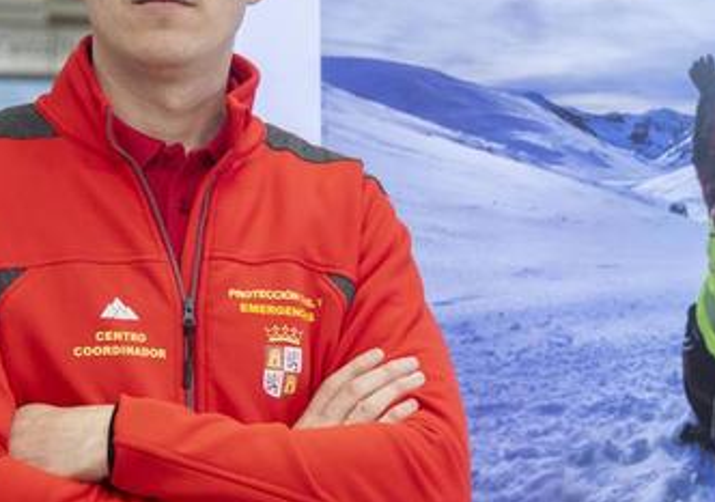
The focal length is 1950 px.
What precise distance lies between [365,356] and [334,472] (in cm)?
14

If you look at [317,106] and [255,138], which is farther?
[317,106]

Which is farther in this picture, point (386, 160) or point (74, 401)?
point (386, 160)

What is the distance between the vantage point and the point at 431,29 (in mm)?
2387

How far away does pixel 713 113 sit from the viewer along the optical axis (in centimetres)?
232

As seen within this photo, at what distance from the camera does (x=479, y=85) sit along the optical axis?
238 centimetres

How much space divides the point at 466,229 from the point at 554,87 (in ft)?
0.67

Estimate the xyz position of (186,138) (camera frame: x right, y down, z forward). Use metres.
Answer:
(-0.17, -0.11, 1.90)

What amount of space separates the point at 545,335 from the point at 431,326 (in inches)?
17.9

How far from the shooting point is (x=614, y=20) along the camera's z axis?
92.4 inches

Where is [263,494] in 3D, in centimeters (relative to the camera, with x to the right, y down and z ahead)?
(-8, 21, 169)

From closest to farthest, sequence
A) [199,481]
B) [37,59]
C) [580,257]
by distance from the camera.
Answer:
[199,481] < [580,257] < [37,59]

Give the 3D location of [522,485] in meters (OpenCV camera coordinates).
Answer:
(0.20, 0.28, 2.34)

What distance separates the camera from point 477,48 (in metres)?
2.38

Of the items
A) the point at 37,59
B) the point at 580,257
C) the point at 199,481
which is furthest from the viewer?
the point at 37,59

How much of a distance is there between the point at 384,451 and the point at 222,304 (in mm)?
206

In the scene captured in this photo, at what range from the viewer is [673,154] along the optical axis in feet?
7.64

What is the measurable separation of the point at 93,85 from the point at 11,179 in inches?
5.2

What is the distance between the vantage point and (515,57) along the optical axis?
7.78 ft

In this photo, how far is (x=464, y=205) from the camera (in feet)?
7.79

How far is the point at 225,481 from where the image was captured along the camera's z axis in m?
1.68

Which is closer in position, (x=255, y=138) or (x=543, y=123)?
(x=255, y=138)

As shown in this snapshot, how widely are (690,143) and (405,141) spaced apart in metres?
0.35
